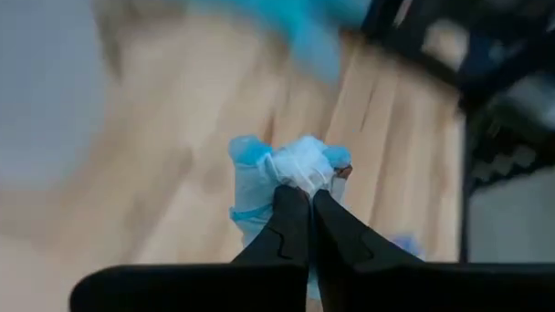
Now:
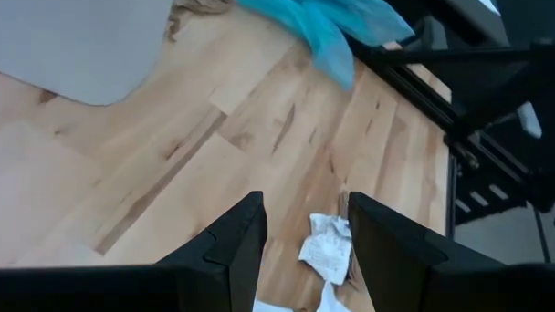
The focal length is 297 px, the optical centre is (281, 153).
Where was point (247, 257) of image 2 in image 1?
on the gripper
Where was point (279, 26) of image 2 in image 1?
[246, 16]
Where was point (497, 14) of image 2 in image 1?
out of view
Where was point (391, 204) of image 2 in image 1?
[394, 211]
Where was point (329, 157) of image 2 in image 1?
hidden
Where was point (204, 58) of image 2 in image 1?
[159, 88]
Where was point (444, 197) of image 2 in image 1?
[457, 185]
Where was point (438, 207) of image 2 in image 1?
[450, 199]
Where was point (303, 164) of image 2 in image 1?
hidden
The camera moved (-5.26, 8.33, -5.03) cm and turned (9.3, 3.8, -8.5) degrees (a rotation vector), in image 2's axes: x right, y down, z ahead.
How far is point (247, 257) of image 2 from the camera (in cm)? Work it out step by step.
Match in image 1: it moves with the camera, so can't triangulate
Depth by eye ~ 7.6 cm
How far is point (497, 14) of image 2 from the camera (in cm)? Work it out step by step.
Match in image 1: out of view, so can't triangulate
Depth by eye ~ 96.1 cm
